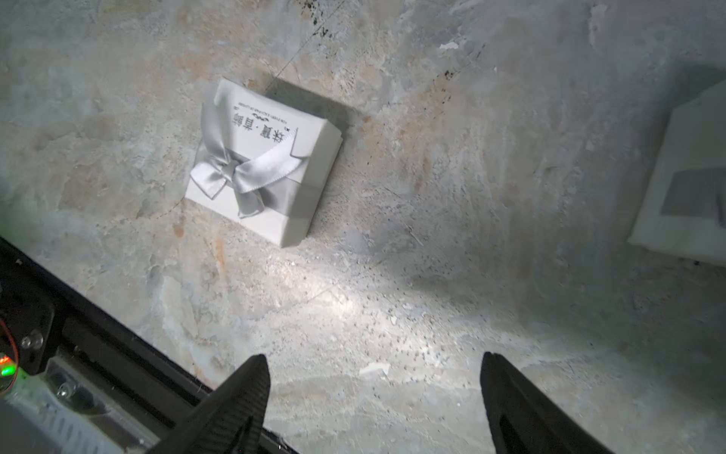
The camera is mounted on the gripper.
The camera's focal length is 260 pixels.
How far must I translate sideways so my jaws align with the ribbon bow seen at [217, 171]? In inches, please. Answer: The lateral shift required before the jaws line up with the ribbon bow seen at [217, 171] is 3.7 inches to the left.
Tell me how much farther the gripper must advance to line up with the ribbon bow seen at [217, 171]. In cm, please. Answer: The approach-axis offset between the TCP and the ribbon bow seen at [217, 171] is 8.9 centimetres.
